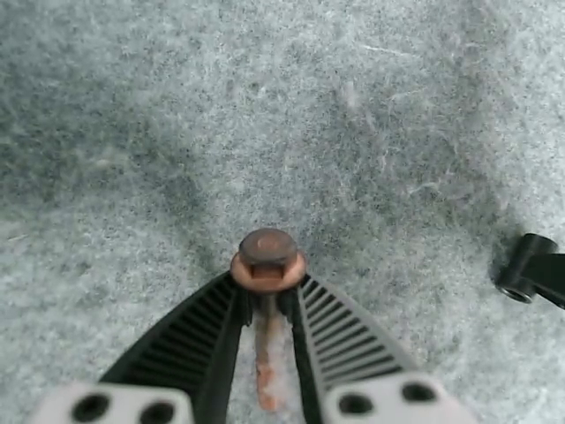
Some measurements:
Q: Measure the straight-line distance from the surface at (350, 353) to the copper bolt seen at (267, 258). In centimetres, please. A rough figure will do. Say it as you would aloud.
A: four centimetres
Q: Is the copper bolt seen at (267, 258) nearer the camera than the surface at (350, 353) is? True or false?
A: false
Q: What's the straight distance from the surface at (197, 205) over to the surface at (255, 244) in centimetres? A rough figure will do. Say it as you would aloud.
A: six centimetres
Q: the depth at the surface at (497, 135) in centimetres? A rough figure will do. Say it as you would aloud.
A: twenty-two centimetres
